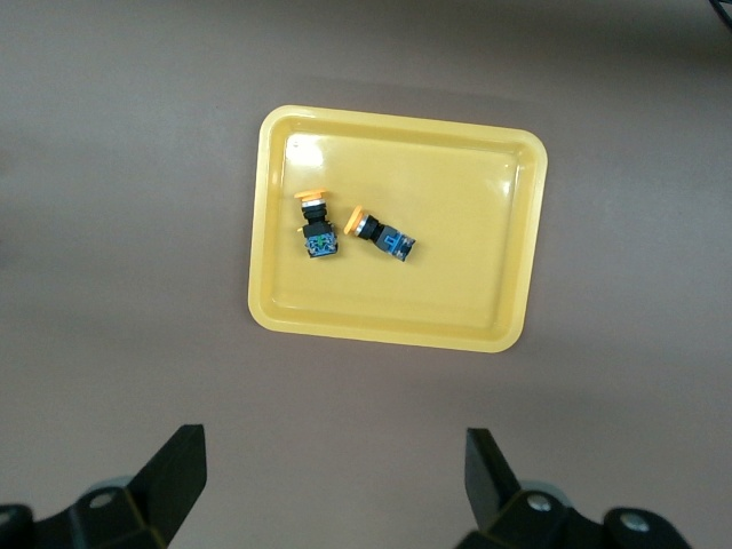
Where's the yellow tray at <469, 229> relative to you, gripper frame, all three ways? Roughly is fine. Tell me briefly. -> 0.14 metres right, 0.07 metres up and 0.40 metres forward.
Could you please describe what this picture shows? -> A shallow yellow tray on a grey surface holds two small parts with orange caps, black middles and blue ends, while black gripper fingers reach in from the bottom of the view.
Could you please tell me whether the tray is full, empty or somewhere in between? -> The tray is mostly empty, with just two small parts in it.
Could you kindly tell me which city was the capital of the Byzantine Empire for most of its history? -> Constantinople
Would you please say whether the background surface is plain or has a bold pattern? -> The background surface is plain grey, with no bold pattern.
